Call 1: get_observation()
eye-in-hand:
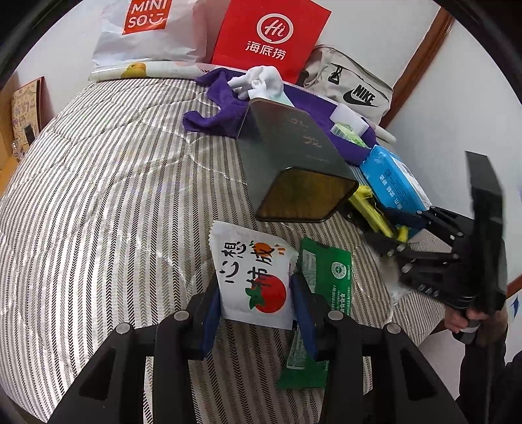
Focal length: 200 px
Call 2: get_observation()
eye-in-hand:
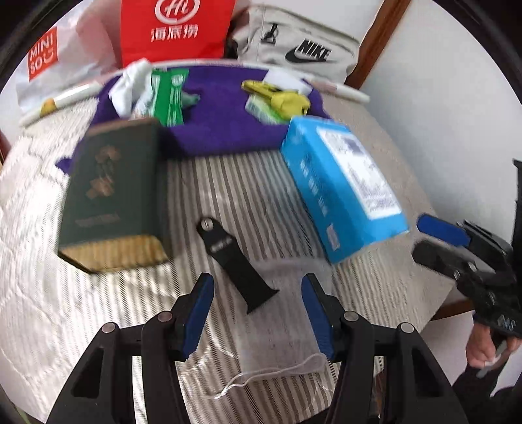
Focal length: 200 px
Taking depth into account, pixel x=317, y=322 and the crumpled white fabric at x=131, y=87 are 30.9 cm apart.
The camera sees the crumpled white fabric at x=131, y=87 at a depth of 17.3 cm.
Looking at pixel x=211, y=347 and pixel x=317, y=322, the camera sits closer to pixel x=317, y=322.
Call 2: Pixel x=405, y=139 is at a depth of 46.9 cm.
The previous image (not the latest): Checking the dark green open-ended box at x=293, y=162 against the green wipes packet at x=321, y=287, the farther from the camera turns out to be the green wipes packet.
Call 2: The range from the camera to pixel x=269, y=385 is 12.3 cm.
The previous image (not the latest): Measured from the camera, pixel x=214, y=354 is 10.5 cm away.
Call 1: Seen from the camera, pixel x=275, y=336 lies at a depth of 12.3 cm.
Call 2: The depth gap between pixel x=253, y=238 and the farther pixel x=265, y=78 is 10.1 cm.
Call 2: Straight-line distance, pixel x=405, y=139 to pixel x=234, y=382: 72.2 cm.
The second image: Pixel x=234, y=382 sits 11.9 cm from the camera.
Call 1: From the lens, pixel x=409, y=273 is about 13.5 cm away.
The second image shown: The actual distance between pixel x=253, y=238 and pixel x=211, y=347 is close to 10.0 cm.
